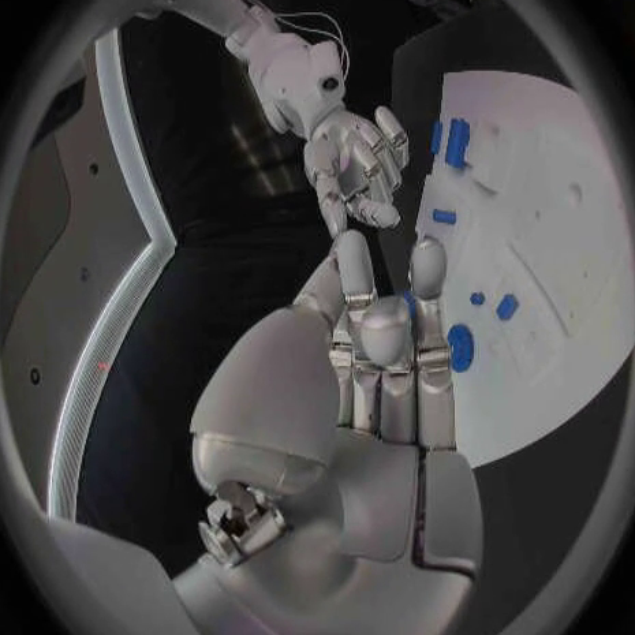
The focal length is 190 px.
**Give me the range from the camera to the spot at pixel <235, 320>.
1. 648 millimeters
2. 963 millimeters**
2

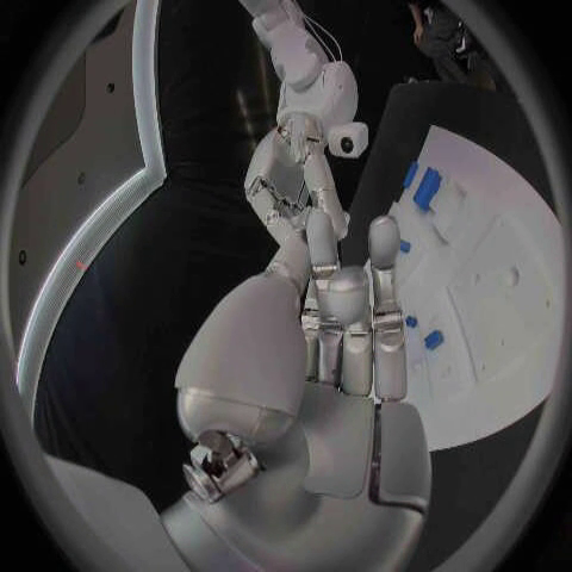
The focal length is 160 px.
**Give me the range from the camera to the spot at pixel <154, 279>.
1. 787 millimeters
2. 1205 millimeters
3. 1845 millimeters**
1

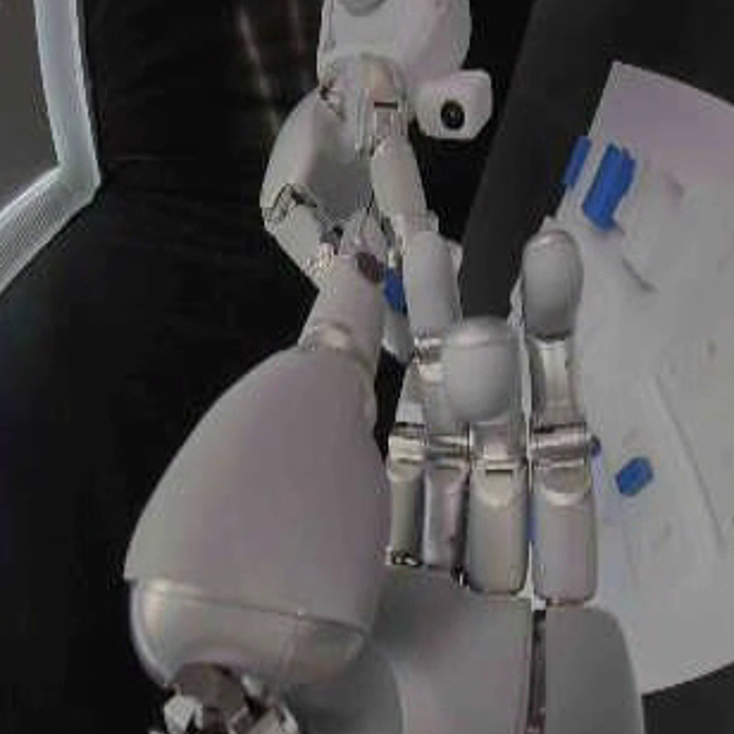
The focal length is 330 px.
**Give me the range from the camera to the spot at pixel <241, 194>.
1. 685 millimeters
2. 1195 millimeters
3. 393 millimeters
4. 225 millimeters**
2

